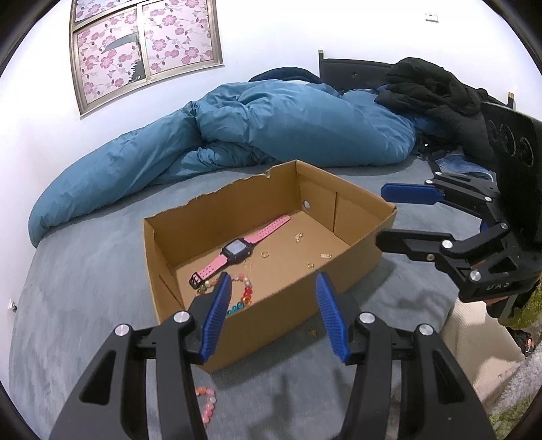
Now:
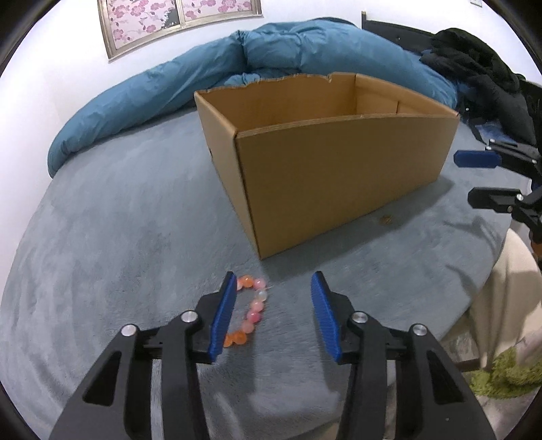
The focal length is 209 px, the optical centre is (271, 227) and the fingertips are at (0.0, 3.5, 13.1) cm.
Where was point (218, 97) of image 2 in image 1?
[162, 220]
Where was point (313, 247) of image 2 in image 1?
[247, 364]
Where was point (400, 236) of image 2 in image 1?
[321, 346]
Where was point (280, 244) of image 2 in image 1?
[225, 361]
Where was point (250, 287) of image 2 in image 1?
[204, 394]
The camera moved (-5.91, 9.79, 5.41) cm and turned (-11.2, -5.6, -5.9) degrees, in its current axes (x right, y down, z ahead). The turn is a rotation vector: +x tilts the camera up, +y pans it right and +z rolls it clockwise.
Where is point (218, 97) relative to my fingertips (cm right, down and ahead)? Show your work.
Match in image 1: (162, 220)
Lens distortion: too large to triangulate
Depth ~ 24.8 cm
Right of the camera ~ -7.5 cm
Down from the camera ~ -18.6 cm
From the fingertips = (right, down, depth) - fingertips = (-7.5, -18.6, 24.8) - (0.0, 3.5, 13.1) = (-7.5, -22.1, 11.7) cm
Between the fingers? no
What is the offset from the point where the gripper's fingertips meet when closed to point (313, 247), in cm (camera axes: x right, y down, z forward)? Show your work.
Match in image 1: (247, 364)
Lens distortion: too large to triangulate
Depth ~ 18.2 cm
Right of the camera = (x - centre x) * depth / focal length = (313 - 271) * 18.2 / 209 = 3.7 cm
Down from the camera = (y - centre y) * depth / focal length = (247 - 227) * 18.2 / 209 = 1.7 cm
From the fingertips = (right, down, depth) - fingertips = (3.7, 1.7, 18.2) - (0.0, 3.5, 13.1) = (3.7, -1.8, 5.1) cm
Between the fingers? no
